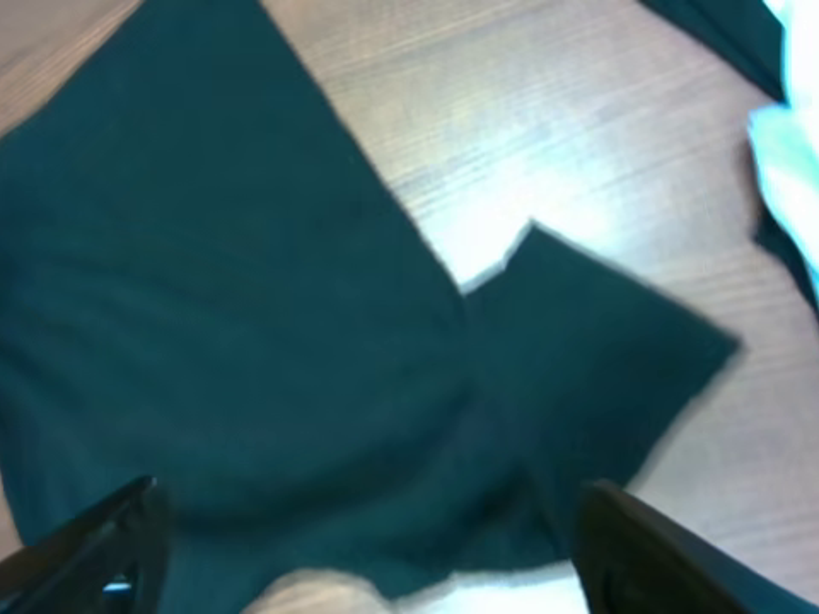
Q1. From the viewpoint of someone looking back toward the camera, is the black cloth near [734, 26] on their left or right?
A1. left

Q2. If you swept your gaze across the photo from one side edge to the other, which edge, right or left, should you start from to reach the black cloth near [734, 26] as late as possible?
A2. left

